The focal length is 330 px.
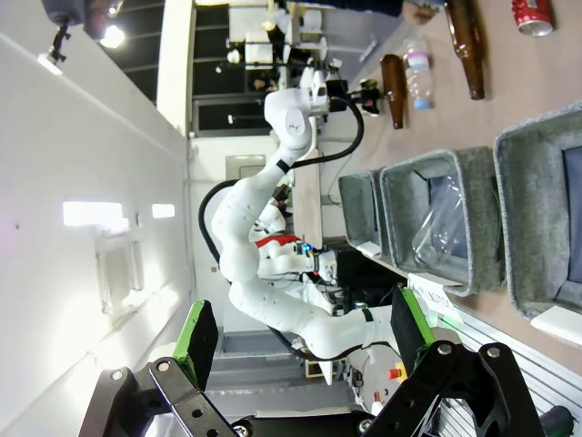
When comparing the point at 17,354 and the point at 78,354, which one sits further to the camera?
the point at 78,354

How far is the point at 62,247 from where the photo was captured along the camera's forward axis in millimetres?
1993

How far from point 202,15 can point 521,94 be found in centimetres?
535.9

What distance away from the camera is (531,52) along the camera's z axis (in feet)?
0.937

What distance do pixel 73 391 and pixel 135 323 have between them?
111.6cm

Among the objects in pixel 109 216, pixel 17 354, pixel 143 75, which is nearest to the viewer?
pixel 17 354

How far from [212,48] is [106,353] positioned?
14.288ft

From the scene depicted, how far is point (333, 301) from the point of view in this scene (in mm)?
1788

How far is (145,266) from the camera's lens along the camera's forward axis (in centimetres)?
331.2

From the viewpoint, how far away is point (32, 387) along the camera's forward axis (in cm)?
138.1

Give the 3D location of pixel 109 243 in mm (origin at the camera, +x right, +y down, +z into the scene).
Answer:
(-1544, 134, 2646)

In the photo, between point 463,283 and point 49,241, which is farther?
point 49,241

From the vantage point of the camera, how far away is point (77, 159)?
228.5 centimetres

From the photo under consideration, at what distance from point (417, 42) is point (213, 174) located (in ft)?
14.699

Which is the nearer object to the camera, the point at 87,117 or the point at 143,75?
the point at 87,117

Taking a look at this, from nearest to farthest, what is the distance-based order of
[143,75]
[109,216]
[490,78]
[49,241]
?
[490,78] < [49,241] < [109,216] < [143,75]

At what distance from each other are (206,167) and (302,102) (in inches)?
164.90

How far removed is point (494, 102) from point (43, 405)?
2.410 m

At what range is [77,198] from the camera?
2258mm

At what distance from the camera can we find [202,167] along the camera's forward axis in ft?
15.804

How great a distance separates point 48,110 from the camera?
1.916 m

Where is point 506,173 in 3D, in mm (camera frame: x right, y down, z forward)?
(245, -61, 307)

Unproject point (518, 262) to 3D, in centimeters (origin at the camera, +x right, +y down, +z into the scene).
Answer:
(27.2, 4.0, 31.9)
